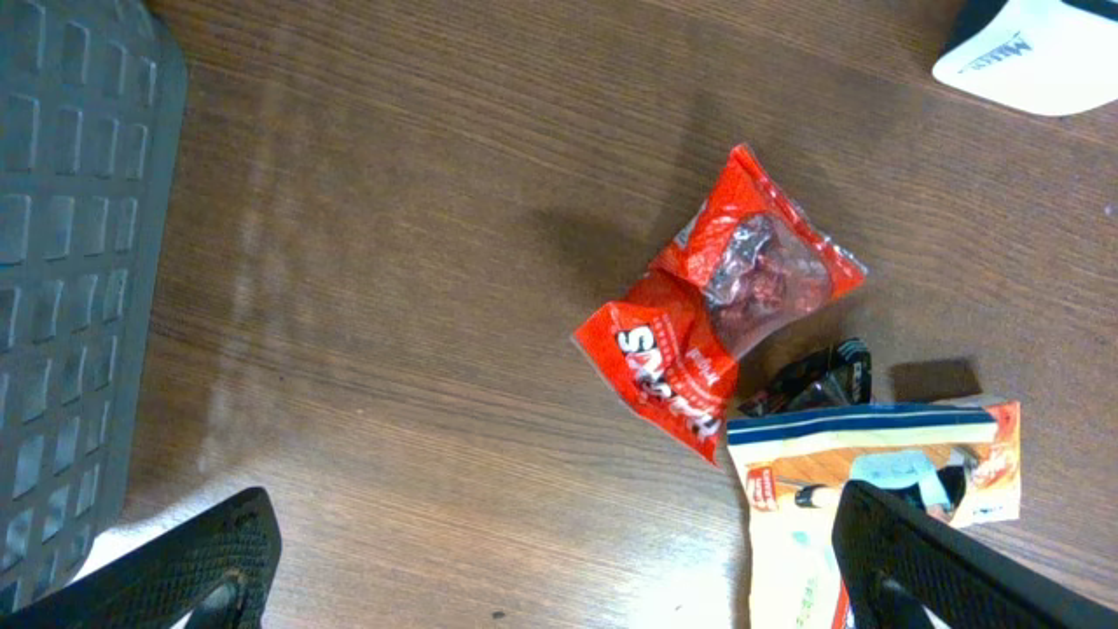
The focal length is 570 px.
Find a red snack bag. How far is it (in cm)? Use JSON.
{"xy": [752, 269], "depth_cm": 30.8}
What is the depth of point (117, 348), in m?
0.31
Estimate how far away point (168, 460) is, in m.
0.35
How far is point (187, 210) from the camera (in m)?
0.33
